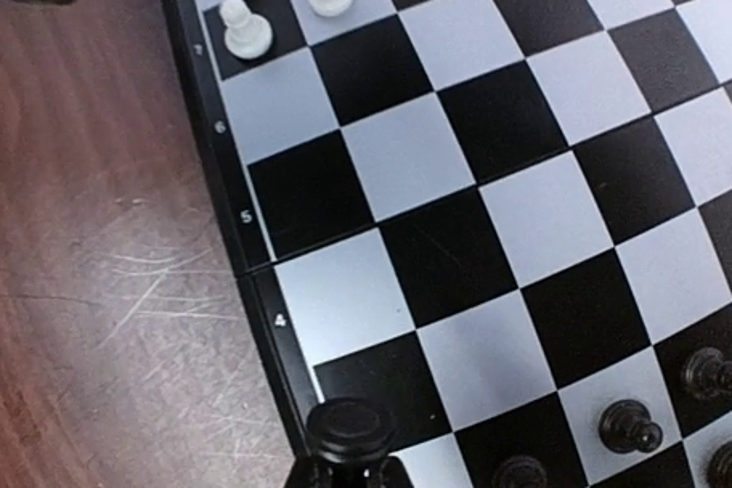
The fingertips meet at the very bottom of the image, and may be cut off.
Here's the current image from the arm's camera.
Are the gripper fingertips closer than 0.06 m to the board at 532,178? Return JSON.
Answer:
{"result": false}
What direction, left or right, puts the gripper in line with the black chessman at 628,429? Return JSON.
Answer:
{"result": "right"}
What forward distance along the tool axis separates the fingertips from the black chessman at 628,429? (Unit: m) Return JSON.
Answer:
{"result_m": 0.024}
